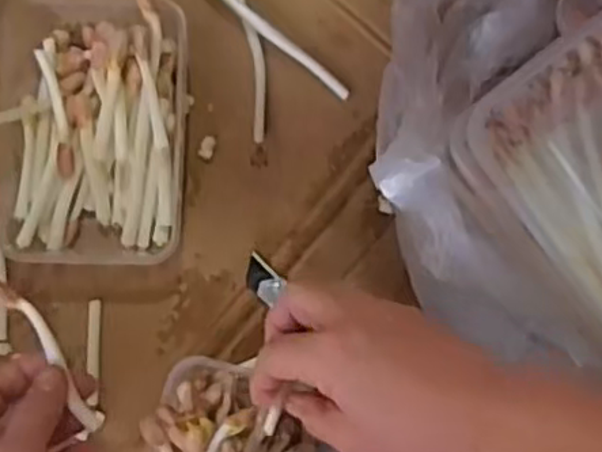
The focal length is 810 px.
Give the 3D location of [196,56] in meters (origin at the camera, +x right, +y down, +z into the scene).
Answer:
(-0.069, -0.111, 0.550)

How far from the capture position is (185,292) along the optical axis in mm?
540

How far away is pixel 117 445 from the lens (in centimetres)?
53.8

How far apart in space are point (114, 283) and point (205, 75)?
150mm

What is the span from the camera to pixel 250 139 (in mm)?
544

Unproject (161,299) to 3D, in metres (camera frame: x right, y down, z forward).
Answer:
(-0.092, 0.049, 0.540)

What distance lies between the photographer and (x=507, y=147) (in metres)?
0.394

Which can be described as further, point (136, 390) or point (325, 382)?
point (136, 390)

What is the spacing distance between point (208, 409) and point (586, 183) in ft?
0.820

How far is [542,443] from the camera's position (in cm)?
34.6

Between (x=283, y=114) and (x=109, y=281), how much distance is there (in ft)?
0.523

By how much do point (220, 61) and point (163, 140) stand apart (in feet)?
0.246

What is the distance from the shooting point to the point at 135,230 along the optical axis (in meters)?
0.530

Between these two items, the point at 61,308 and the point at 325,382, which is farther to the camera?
the point at 61,308

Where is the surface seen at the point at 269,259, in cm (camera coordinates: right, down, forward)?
(-2.0, 2.3, 54.0)

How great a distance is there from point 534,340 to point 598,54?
0.598 ft

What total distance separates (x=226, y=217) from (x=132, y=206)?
0.061m

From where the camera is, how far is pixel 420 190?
35.1cm

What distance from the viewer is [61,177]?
0.522 meters

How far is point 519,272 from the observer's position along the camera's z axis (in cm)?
39.9
